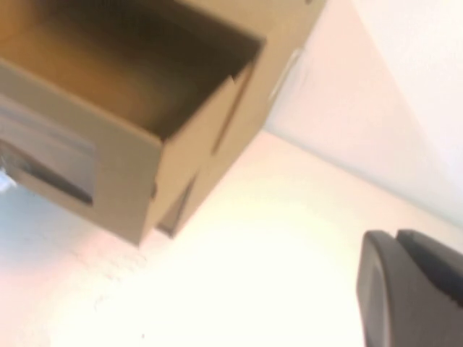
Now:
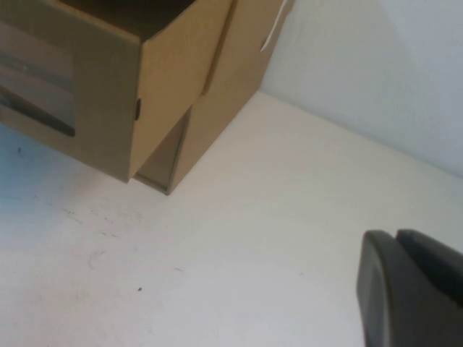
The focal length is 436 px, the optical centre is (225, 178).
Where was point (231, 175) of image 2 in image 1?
[231, 218]
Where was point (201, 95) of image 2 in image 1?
[209, 154]
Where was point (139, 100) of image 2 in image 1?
[155, 184]
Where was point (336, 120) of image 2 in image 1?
[335, 162]
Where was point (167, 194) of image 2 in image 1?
[172, 237]
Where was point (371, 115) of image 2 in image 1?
[368, 160]
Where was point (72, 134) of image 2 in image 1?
[90, 203]
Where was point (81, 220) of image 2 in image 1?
[88, 263]
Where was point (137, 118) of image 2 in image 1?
[152, 197]
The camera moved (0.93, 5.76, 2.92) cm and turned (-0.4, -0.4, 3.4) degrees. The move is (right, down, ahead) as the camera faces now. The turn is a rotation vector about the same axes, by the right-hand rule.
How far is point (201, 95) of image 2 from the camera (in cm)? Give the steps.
Same point in image 1: (209, 154)
Lens distortion: small
Corrected for the turn = (209, 154) rotated by (0.4, 0.4, -3.4) degrees = (211, 152)
Disparity in y = 152 - 95 = 57 px
Pixels from centre = 152 - 178 = -26 px
Depth = (focal length * move down - pixels from centre * move ahead) / disparity = (436 * 5.76 - (-26) * 2.92) / 57 = (2511.36 - (-75.92)) / 57 = 2587.28 / 57 = 45.4 cm
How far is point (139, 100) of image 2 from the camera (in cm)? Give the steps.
Same point in image 1: (155, 184)
Lens distortion: small
Corrected for the turn = (155, 184) rotated by (0.4, 0.4, -3.4) degrees = (159, 185)
Disparity in y = 185 - 100 = 85 px
Pixels from centre = 185 - 178 = 7 px
Depth = (focal length * move down - pixels from centre * move ahead) / disparity = (436 * 5.76 - 7 * 2.92) / 85 = (2511.36 - 20.44) / 85 = 2490.92 / 85 = 29.3 cm
